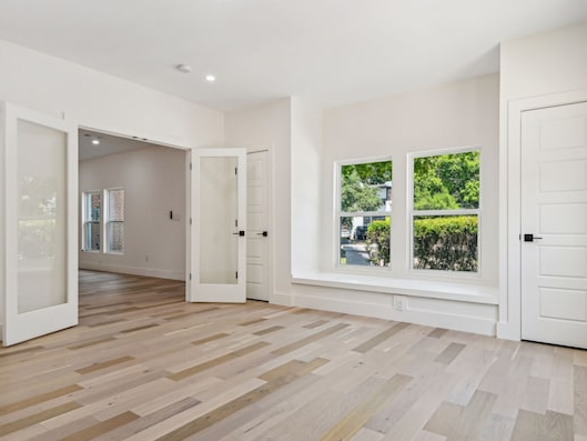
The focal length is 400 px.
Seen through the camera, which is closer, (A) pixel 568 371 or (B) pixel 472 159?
(A) pixel 568 371

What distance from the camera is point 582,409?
2.17 m

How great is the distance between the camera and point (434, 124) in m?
4.68

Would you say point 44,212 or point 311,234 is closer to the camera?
point 44,212

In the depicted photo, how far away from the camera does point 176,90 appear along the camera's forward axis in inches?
192

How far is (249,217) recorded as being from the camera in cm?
545

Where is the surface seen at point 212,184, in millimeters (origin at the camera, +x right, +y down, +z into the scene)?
(-1090, -478, 5372)

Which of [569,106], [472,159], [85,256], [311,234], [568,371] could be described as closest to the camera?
[568,371]

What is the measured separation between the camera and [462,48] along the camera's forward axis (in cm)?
367

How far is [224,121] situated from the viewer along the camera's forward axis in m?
5.78

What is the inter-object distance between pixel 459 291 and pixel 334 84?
8.73ft

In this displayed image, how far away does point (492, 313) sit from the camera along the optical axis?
3.60 m

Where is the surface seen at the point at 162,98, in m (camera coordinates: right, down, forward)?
(-1.62, -1.51, 4.95)

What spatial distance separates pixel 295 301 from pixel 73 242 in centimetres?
254

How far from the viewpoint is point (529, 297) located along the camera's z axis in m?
3.38

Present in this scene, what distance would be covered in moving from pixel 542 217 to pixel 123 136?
4.33 m

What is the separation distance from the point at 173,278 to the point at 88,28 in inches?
195

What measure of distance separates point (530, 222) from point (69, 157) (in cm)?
430

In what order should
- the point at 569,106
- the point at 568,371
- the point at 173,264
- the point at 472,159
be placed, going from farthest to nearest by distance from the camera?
the point at 173,264 > the point at 472,159 > the point at 569,106 > the point at 568,371

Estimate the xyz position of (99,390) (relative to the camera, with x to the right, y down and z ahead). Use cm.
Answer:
(-116, 101, 239)

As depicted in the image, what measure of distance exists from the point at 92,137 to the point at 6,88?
4.02m

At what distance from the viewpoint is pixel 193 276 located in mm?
5230

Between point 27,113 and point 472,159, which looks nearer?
point 27,113
